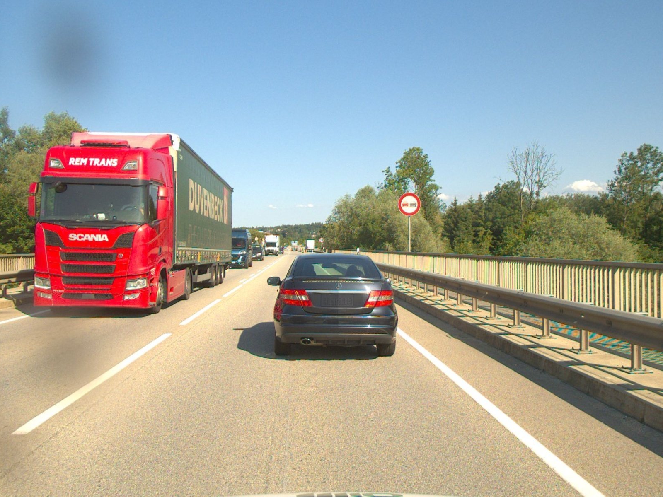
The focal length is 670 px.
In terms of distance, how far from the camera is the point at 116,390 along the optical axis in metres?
7.00

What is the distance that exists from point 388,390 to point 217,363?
2.65 m

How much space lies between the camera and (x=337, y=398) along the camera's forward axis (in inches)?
275

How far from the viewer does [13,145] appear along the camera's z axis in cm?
6722

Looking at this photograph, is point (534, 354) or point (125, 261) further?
point (125, 261)

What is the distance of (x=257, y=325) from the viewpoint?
12770 mm

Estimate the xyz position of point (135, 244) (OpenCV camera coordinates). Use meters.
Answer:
(-4.07, -0.09, 13.81)

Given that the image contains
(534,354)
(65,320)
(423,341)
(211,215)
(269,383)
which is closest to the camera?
(269,383)

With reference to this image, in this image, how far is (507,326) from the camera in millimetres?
11264

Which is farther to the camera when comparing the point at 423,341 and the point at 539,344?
the point at 423,341

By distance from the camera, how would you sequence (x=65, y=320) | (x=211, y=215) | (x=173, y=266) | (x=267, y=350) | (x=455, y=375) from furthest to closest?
(x=211, y=215) > (x=173, y=266) > (x=65, y=320) > (x=267, y=350) > (x=455, y=375)

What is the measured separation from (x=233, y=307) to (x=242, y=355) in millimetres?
7263

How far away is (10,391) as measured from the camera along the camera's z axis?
6.89m

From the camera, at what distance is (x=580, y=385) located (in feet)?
24.2

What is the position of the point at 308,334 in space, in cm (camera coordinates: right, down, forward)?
(-27, 98, 796)

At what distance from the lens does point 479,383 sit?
24.6 ft

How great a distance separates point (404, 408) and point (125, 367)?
3.78m

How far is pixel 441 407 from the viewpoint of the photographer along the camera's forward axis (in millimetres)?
6407

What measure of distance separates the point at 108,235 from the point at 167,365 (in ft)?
20.4

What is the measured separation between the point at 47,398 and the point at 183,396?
53.3 inches

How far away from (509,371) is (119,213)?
34.7 feet

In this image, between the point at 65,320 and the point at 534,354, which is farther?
the point at 65,320

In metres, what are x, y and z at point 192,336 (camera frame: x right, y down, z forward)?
(-2.32, 1.40, 11.16)
